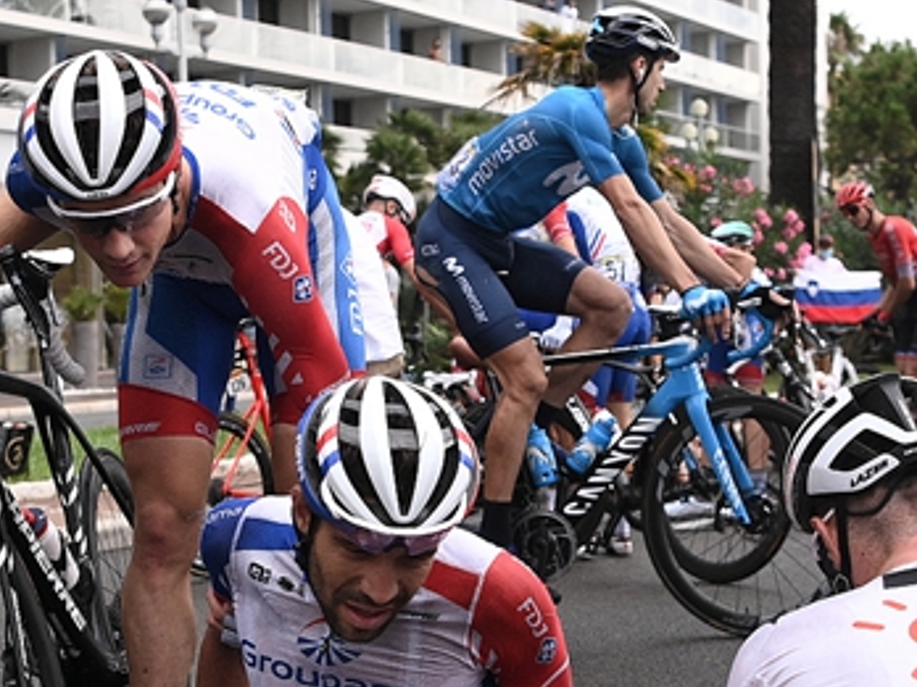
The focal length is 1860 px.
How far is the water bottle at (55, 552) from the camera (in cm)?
486.7
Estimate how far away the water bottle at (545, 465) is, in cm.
857.8
